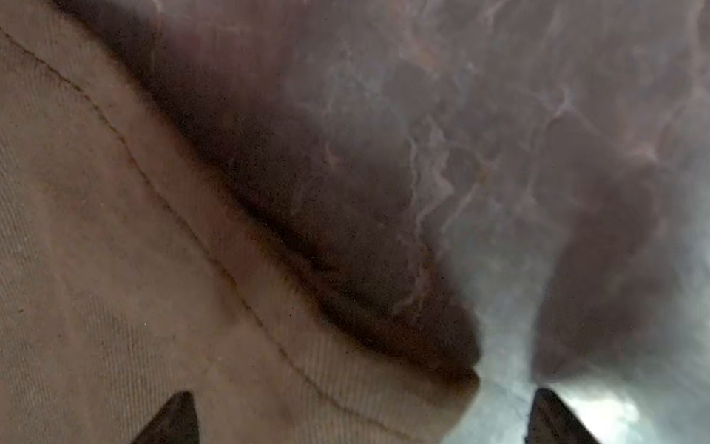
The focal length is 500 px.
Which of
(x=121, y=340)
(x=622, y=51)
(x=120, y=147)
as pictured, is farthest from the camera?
(x=121, y=340)

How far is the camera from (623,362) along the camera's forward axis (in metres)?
0.10

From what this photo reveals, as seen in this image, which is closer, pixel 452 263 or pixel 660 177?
pixel 660 177

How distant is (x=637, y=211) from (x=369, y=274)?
5.4cm

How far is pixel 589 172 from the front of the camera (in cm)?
8.8

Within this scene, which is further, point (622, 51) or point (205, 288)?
point (205, 288)

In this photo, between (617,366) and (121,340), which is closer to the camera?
(617,366)

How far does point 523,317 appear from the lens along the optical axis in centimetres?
10.3

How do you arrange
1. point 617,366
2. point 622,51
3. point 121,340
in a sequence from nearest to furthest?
point 622,51 → point 617,366 → point 121,340

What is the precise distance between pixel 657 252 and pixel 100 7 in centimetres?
13.0

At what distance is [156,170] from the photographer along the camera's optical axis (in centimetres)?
11.9

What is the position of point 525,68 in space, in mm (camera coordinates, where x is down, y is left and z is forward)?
(-26, -30, 85)

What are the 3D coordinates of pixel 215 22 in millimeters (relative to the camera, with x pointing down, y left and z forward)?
(-41, 31, 105)

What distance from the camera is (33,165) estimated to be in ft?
0.45

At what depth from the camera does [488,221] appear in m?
0.10

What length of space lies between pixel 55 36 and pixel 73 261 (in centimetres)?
5.9

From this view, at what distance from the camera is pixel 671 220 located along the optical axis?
8.6cm

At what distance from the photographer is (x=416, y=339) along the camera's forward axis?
0.12 metres

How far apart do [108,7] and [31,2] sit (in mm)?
20

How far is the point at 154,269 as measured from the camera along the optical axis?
132 millimetres

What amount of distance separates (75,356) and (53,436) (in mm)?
39

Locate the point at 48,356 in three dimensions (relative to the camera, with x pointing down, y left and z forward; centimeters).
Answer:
(3.8, 9.7, 16.6)
